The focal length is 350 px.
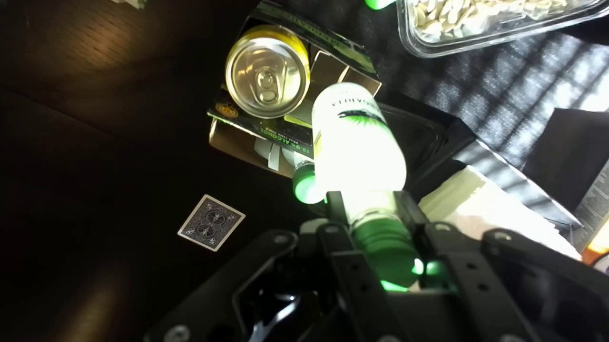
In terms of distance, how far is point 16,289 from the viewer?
57.0 centimetres

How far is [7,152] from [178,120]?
223 mm

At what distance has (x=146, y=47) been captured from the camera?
0.368 meters

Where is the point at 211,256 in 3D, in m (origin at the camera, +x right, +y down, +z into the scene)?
(-0.149, 0.130, 0.543)

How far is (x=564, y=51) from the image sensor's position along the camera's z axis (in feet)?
1.223

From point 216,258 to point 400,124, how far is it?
0.344 metres

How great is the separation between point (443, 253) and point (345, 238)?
0.032 meters

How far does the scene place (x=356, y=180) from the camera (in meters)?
0.166

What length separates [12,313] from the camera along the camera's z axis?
60.2 cm

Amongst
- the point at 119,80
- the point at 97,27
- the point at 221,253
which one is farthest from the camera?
the point at 221,253

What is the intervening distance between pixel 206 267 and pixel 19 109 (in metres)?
0.321

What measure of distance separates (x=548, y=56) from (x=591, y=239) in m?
0.254

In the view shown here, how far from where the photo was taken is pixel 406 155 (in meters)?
0.438

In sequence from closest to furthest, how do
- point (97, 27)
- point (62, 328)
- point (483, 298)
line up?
point (483, 298), point (97, 27), point (62, 328)

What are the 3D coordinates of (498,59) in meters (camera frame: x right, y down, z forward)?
(0.206, -0.124, 0.377)

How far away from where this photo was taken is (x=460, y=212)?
390 millimetres

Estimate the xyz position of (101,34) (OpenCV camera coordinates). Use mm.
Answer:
(-212, -144, 360)

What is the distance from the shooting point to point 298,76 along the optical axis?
23.1 cm

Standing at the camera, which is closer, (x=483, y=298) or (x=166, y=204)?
(x=483, y=298)

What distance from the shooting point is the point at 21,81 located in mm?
386

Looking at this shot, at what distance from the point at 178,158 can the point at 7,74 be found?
19.6 cm

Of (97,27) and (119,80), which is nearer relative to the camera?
(97,27)

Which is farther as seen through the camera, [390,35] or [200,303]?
[390,35]
